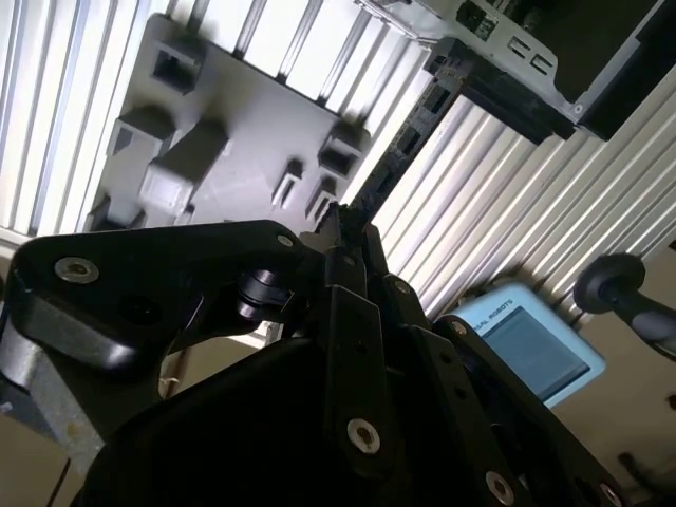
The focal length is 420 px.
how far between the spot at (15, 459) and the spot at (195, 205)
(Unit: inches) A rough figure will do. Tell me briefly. Looks like 83 inches.
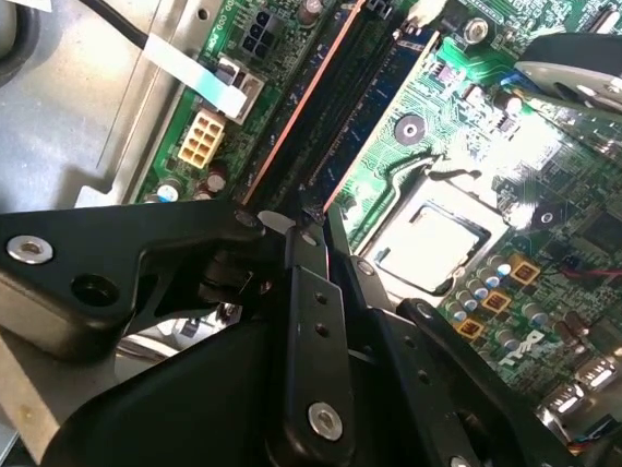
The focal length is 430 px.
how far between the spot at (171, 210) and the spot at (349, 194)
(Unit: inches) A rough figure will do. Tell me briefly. Looks like 4 inches.
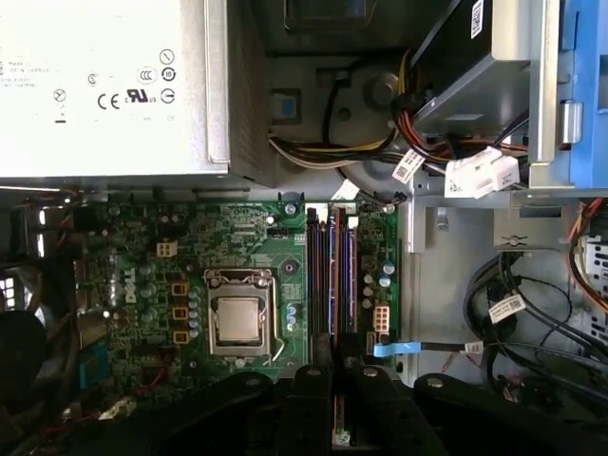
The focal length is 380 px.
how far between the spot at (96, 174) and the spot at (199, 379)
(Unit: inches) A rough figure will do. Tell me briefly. Looks like 8 inches.
